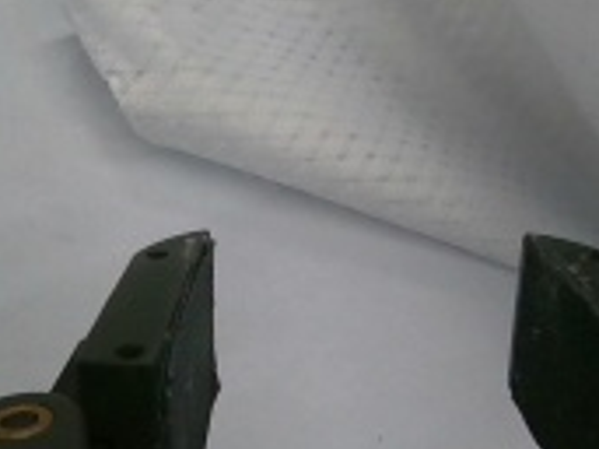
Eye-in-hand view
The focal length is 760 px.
Input: How far away from the viewer does the surface at (x=562, y=327) sit?
Output: The surface at (x=562, y=327) sits about 9.1 cm away.
Input: Report the point-to-point distance between the surface at (x=173, y=47) and the surface at (x=225, y=394).
Output: They're about 8.8 cm apart.
Input: closest to cam between the surface at (x=173, y=47) and the surface at (x=225, y=394)?
Output: The surface at (x=225, y=394) sits closer.
Input: Depth to the surface at (x=310, y=254), please.
Output: Roughly 18.0 cm from the viewpoint.
Input: i need the depth for the surface at (x=292, y=163)
Output: I'd say 18.5 cm.
